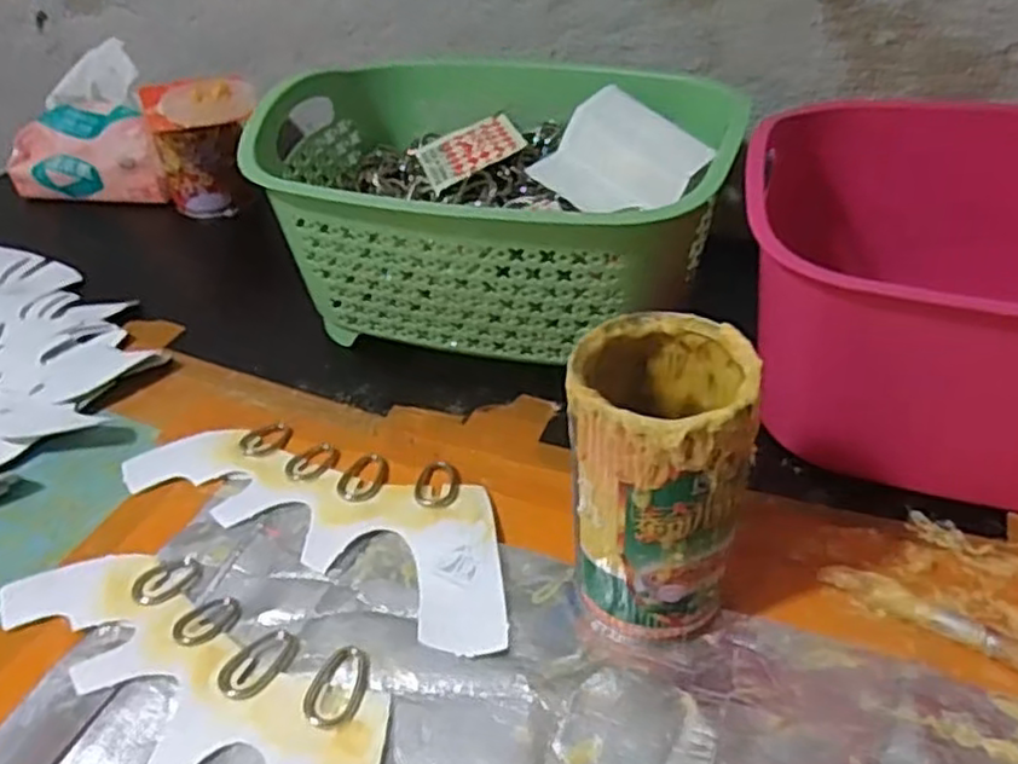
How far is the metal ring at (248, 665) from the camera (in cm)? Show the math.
Endpoints: (222, 694), (293, 635)
Actual span ≈ 3.7 cm
Apparent span = √((293 − 222)² + (694 − 635)²) = 92 px
Focal length ≈ 820 px
Depth = focal length × actual span / apparent span = 820 × 3.7 / 92 = 33.0 cm
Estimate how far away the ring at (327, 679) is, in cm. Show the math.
Endpoints: (358, 648), (319, 728)
Actual span ≈ 3.4 cm
Apparent span = √((358 − 319)² + (728 − 648)²) = 89 px
Depth = focal length × actual span / apparent span = 820 × 3.4 / 89 = 31.3 cm
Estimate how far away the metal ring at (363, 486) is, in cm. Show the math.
Endpoints: (343, 499), (384, 458)
Actual span ≈ 2.9 cm
Apparent span = √((384 − 343)² + (499 − 458)²) = 58 px
Depth = focal length × actual span / apparent span = 820 × 2.9 / 58 = 41.0 cm
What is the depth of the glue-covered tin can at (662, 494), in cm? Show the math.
Endpoints: (662, 312), (662, 638)
Actual span ≈ 12.5 cm
Apparent span = 638 − 312 = 326 px
Depth = focal length × actual span / apparent span = 820 × 12.5 / 326 = 31.4 cm
